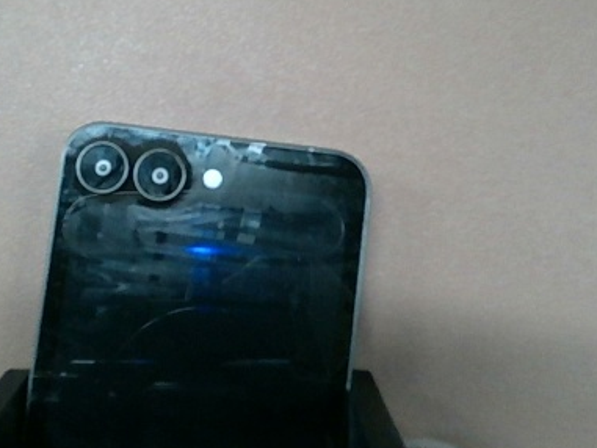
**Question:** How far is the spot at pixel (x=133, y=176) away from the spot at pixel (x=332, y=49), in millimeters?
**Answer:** 61

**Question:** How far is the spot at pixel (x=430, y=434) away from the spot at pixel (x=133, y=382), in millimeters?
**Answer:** 74

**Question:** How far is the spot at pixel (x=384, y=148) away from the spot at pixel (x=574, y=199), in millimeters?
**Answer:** 50

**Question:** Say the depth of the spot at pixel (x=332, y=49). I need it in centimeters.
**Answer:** 15.6

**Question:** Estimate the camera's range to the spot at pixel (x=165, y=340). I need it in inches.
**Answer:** 5.4

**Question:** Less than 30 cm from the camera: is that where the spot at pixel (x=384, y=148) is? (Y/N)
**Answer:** Y.

